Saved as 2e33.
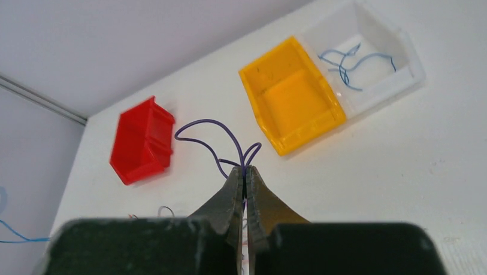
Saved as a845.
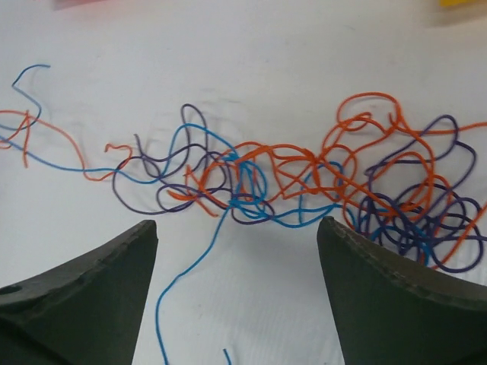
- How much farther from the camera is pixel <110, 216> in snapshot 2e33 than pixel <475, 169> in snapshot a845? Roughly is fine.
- 434 mm.
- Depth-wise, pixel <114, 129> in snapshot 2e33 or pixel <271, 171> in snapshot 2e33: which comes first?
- Pixel <271, 171> in snapshot 2e33.
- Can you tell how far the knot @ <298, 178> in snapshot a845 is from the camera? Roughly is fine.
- About 214 mm.
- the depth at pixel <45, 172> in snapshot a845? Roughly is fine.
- About 336 mm.
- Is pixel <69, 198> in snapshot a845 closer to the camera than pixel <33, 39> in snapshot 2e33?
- Yes.
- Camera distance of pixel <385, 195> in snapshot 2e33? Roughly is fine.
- About 351 mm.
